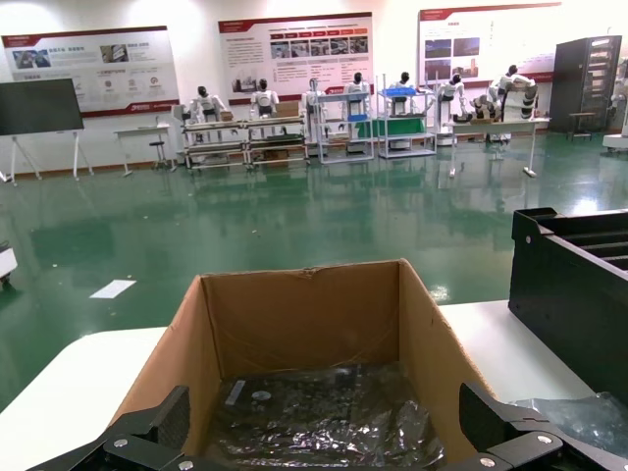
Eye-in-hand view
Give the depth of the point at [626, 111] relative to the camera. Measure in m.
about 5.25 metres
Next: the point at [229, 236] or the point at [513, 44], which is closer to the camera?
the point at [229, 236]
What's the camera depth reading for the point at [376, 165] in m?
about 6.10 metres
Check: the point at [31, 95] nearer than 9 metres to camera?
yes
